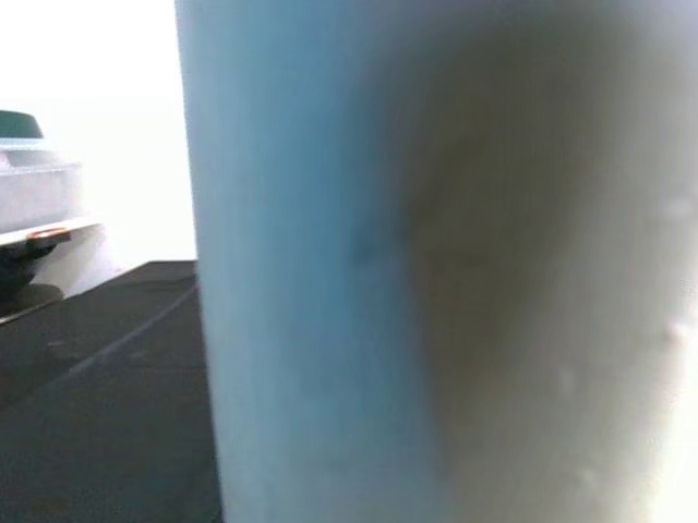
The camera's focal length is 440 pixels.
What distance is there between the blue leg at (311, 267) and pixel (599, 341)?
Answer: 5 cm
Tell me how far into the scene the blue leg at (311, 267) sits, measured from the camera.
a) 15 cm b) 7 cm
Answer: b
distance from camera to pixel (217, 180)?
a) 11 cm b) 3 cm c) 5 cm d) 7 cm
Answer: d
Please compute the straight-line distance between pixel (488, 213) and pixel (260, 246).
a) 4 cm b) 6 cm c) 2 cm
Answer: a
